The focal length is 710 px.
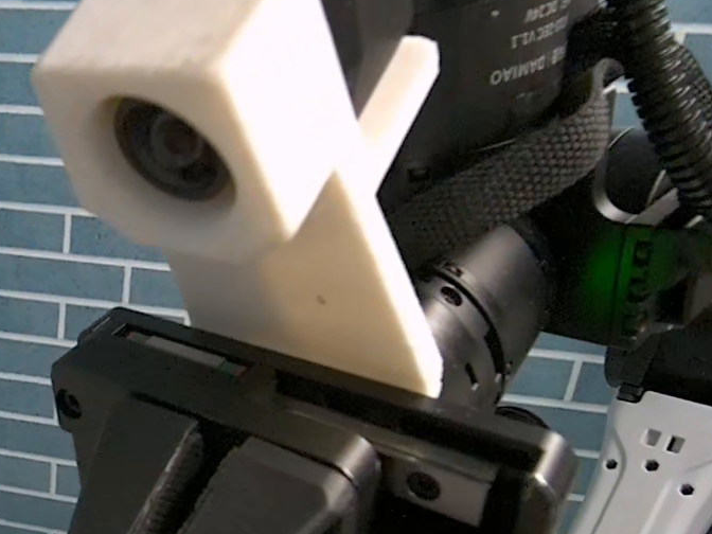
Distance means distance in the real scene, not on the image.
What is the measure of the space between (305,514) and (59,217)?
2.006 ft

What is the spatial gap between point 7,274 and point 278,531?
0.634m

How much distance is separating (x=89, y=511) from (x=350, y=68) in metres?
0.077

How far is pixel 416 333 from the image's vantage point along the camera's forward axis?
5.27 inches

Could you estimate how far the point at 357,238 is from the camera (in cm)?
11.4

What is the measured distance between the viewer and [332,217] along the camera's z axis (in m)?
0.112

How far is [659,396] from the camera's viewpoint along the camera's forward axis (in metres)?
0.446

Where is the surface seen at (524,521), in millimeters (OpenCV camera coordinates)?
(26, 39, 130)

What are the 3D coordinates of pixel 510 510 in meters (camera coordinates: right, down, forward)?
(0.024, 0.038, 0.130)

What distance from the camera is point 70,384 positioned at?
14.0cm

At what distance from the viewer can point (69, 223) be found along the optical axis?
659mm

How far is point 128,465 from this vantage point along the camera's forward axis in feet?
0.395

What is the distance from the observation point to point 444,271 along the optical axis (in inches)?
7.59

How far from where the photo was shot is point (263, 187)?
88 mm

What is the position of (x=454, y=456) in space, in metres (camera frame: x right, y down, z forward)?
(0.015, 0.030, 0.132)

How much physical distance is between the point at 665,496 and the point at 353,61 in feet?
1.264
